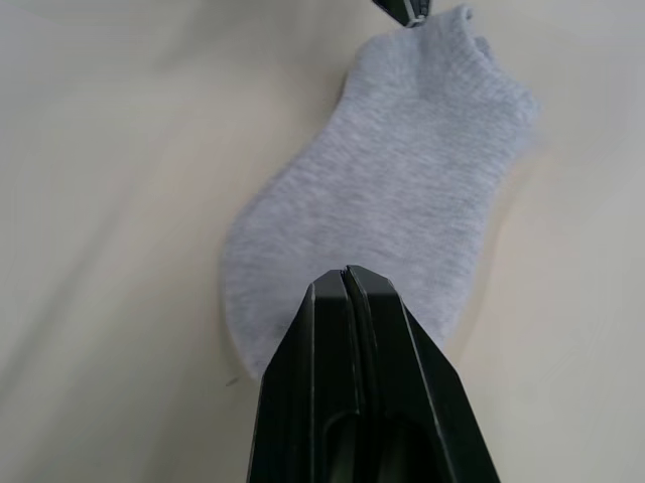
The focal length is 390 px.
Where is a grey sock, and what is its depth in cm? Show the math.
Position in the image: (388, 195)
Opposite edges: (304, 150), (473, 273)
Size in pixels = √((473 - 304)² + (273 - 150)²) = 209 px
Real size ≈ 7.5 cm
Depth = focal length × real size / size in pixels = 390 × 7.5 / 209 = 14.0 cm
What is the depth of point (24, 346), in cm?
12.7
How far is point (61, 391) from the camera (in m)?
0.120
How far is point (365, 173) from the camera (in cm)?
14.4
